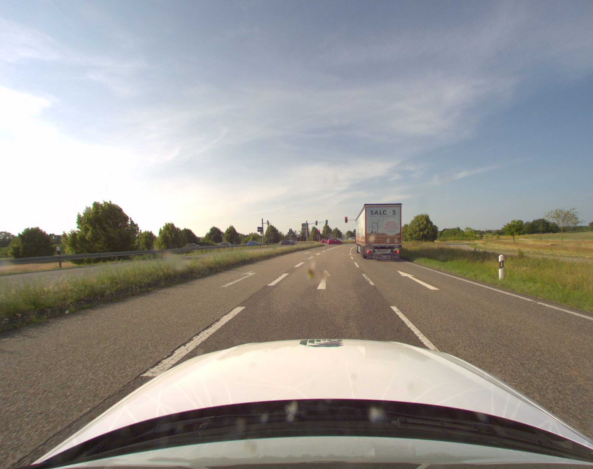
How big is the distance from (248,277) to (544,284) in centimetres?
1074

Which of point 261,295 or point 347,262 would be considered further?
point 347,262

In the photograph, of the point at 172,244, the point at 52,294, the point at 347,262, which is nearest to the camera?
the point at 52,294

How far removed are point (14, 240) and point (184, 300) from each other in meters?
91.7

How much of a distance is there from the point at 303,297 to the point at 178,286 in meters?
4.84

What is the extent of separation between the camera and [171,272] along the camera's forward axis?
10.2 metres

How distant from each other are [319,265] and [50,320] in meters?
12.3

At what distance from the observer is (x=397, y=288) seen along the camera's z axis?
7.85m

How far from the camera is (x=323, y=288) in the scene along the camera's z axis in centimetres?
828

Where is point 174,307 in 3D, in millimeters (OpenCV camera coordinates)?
(-2826, 1689, 6363)

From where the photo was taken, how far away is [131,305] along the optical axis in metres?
6.60

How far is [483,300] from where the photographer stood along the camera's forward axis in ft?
19.9

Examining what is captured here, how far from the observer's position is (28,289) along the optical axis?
609 centimetres

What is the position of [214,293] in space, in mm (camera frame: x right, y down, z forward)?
(-2360, 1702, 7823)

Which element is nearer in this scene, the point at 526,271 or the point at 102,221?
the point at 526,271

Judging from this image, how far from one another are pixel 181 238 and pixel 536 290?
42.8m

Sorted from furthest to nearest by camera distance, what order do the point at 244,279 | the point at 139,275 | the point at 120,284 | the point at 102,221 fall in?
the point at 102,221
the point at 244,279
the point at 139,275
the point at 120,284

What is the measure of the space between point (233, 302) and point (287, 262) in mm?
11485

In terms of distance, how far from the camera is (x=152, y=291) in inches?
332

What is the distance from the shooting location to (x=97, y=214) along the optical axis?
955 inches

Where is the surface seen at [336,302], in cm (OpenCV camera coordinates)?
(102, 167, 640)

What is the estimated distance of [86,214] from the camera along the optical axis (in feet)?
79.7

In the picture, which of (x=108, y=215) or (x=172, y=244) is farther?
(x=172, y=244)
